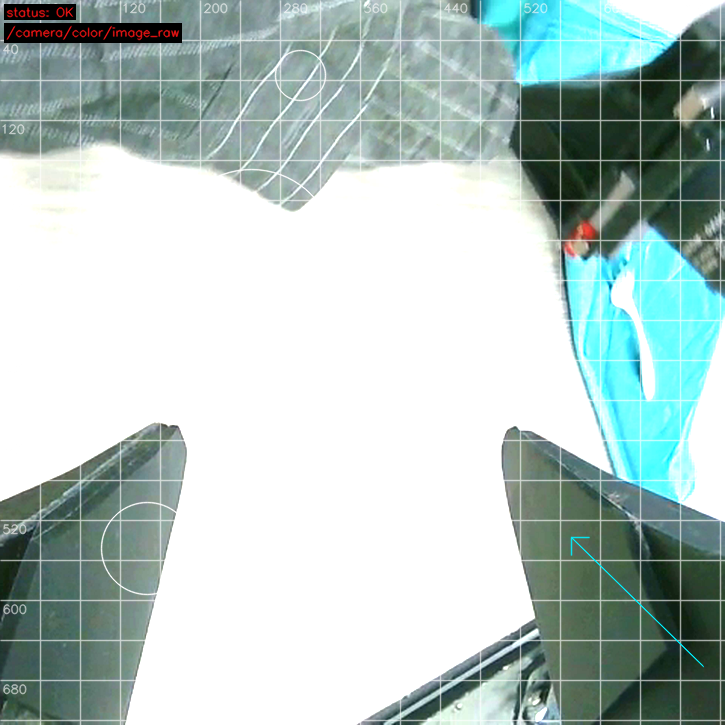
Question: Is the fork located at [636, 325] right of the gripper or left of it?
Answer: Right

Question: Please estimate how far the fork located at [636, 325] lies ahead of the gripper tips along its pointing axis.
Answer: 24.0 centimetres

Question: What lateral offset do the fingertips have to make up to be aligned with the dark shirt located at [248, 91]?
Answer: Left by 2.6 centimetres

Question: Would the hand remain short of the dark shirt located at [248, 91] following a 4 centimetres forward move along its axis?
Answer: Yes

